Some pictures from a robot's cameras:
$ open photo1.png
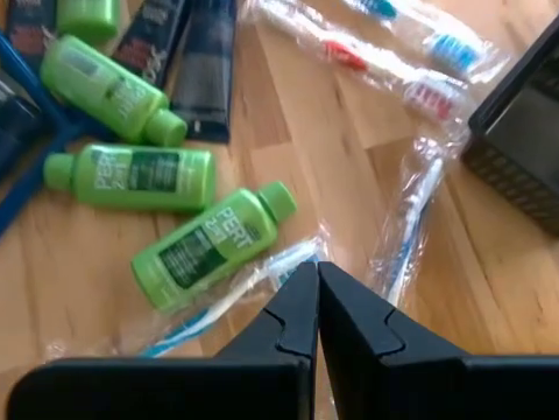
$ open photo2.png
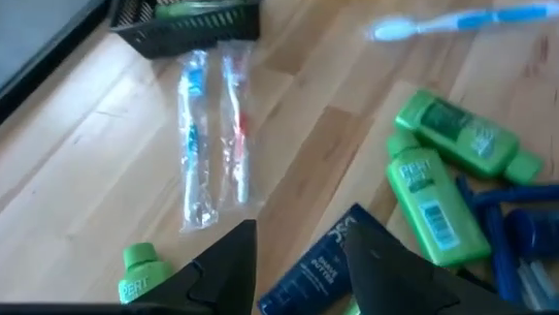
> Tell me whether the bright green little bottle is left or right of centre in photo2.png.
Right
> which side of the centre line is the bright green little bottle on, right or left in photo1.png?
Left
